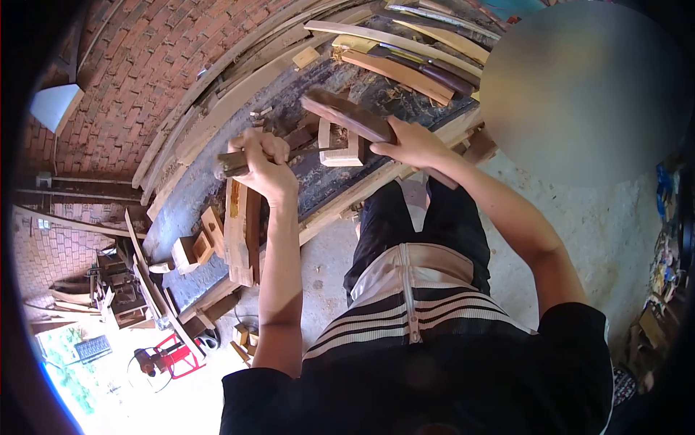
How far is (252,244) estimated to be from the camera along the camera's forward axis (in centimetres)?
49.8

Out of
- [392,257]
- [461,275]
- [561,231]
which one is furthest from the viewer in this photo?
[561,231]

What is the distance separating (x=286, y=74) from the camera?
1.686 feet

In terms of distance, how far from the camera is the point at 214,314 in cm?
108.3

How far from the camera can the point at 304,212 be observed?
0.522 metres

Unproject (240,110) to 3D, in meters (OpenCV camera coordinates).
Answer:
(-0.338, -0.323, 0.545)

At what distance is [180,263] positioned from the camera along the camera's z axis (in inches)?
21.50

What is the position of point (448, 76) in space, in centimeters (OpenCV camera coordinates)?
(21.3, -32.4, 39.4)

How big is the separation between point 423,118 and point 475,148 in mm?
533

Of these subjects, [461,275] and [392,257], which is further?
[392,257]

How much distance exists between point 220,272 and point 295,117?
1.627 feet

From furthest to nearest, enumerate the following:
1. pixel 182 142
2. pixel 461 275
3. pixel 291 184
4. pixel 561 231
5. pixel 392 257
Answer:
pixel 561 231 → pixel 182 142 → pixel 392 257 → pixel 461 275 → pixel 291 184

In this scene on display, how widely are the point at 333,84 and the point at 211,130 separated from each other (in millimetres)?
710

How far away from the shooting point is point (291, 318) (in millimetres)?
331

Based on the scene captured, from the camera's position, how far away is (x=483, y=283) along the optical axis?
361 mm

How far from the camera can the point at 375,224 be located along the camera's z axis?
1.965ft

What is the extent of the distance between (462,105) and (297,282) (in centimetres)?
51.1

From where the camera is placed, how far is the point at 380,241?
534 millimetres

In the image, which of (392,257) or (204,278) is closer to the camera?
(392,257)

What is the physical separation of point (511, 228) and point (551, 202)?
1.206 meters

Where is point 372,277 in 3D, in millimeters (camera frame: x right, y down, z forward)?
(34, 109, 409)

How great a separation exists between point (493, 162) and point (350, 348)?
1.162m
